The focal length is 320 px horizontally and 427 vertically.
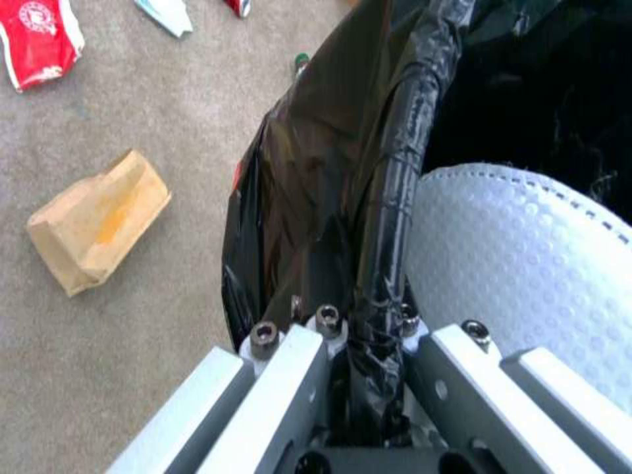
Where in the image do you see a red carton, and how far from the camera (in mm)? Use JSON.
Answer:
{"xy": [40, 40], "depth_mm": 456}

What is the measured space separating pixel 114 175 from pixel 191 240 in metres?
0.154

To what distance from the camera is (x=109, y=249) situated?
404mm

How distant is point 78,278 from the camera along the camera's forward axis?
0.397 meters

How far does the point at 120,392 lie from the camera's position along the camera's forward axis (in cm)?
42.2

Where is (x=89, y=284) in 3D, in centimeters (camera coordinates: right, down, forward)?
(-28.3, 4.5, 40.0)

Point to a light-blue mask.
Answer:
[165, 14]

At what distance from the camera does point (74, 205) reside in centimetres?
38.1

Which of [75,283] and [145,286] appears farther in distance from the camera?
[145,286]

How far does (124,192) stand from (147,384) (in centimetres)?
20.0

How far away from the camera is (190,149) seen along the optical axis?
600 millimetres

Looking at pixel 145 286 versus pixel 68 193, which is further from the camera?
pixel 145 286

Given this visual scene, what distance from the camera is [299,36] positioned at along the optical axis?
950mm

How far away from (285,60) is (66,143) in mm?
560

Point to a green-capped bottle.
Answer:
(301,60)

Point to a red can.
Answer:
(239, 4)

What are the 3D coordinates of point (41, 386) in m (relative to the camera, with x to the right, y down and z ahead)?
(-0.323, 0.133, 0.376)

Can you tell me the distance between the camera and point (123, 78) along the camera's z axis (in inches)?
21.75

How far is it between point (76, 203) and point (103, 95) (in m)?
0.206

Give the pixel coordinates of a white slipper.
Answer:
(527, 263)

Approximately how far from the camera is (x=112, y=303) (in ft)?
1.464

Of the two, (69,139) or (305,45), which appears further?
(305,45)
